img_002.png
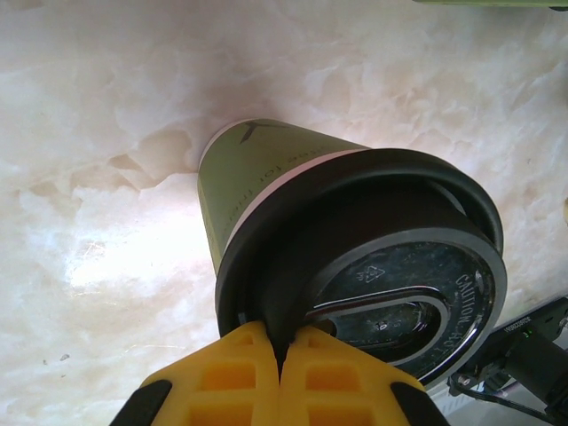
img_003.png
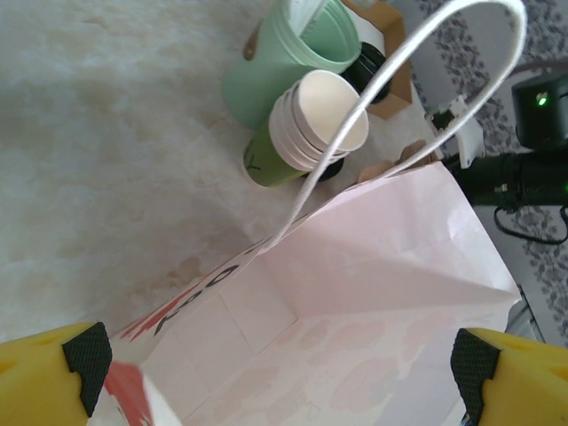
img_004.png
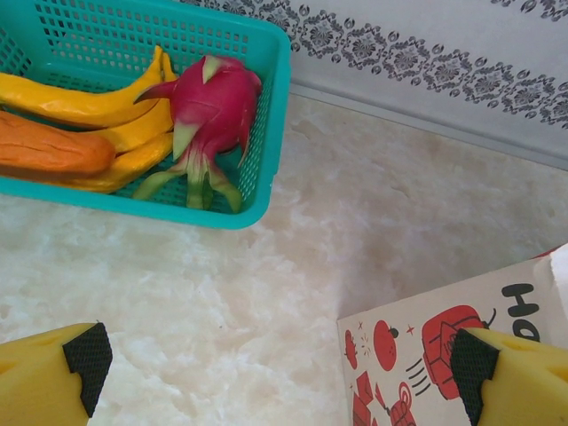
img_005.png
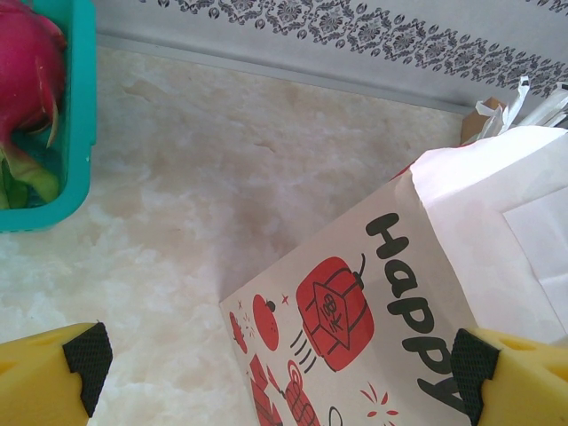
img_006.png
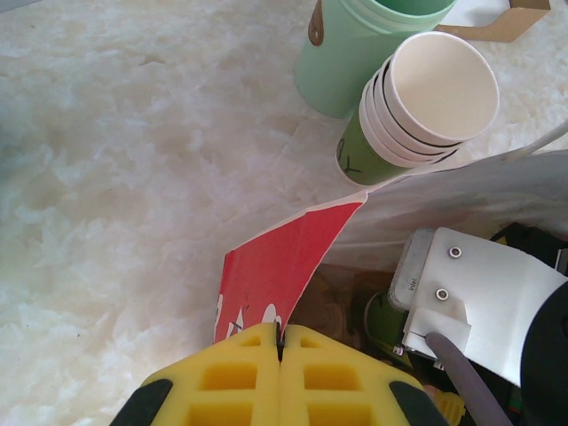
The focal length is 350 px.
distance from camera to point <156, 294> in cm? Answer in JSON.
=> {"answer_cm": 33.2}
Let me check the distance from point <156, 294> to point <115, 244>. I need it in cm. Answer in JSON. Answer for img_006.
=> {"answer_cm": 6.2}
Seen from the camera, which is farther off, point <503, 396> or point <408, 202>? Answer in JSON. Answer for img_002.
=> {"answer": "point <503, 396>"}
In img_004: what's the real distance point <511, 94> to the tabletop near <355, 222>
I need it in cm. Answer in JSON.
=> {"answer_cm": 29.5}
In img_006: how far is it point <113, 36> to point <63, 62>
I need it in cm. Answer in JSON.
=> {"answer_cm": 6.0}
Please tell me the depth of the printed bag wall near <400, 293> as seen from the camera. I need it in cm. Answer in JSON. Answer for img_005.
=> {"answer_cm": 12.1}
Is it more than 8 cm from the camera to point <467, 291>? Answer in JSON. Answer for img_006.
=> {"answer": true}
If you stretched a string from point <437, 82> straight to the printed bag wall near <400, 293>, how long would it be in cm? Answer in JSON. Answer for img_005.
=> {"answer_cm": 57.5}
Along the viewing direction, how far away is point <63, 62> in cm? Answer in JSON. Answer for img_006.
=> {"answer_cm": 36.5}
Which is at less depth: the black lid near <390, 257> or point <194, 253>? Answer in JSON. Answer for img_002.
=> {"answer": "black lid near <390, 257>"}
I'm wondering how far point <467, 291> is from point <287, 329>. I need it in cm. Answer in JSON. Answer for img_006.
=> {"answer_cm": 9.6}
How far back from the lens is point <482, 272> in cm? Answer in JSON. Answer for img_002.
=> {"answer_cm": 9.2}
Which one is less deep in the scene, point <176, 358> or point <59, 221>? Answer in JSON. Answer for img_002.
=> {"answer": "point <59, 221>"}
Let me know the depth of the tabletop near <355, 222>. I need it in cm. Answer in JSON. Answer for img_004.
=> {"answer_cm": 43.9}
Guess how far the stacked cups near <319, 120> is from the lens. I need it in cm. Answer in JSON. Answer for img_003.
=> {"answer_cm": 33.2}
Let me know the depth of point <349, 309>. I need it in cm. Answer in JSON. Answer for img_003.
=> {"answer_cm": 35.8}
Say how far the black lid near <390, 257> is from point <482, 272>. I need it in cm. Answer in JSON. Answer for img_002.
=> {"answer_cm": 2.8}
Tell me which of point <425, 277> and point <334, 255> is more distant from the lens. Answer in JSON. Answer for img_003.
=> {"answer": "point <334, 255>"}
